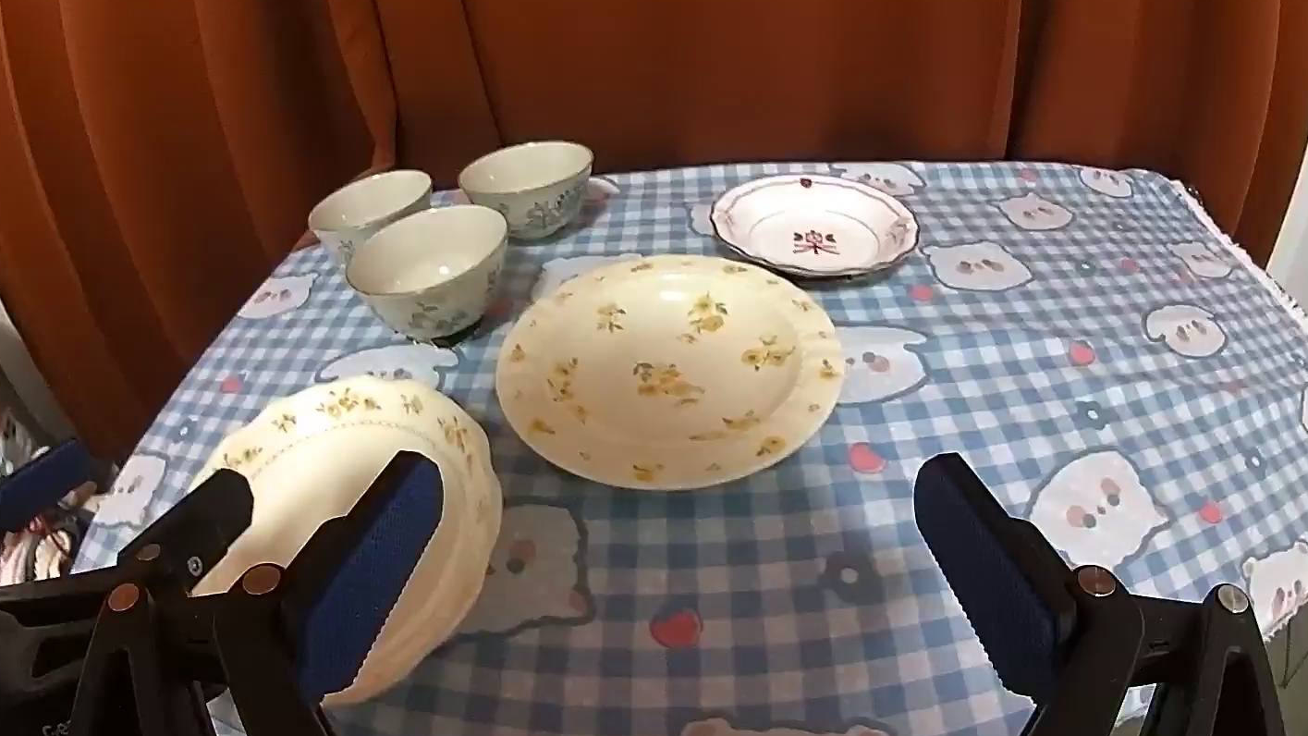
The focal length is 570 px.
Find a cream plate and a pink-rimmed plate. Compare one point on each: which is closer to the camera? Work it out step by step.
Cream plate: at (673, 369), depth ~ 35.9 cm
Pink-rimmed plate: at (827, 226), depth ~ 50.1 cm
Depths: 35.9 < 50.1
Closer to the camera: cream plate
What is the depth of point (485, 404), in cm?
34.8
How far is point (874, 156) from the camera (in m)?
0.63
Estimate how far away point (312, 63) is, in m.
0.56
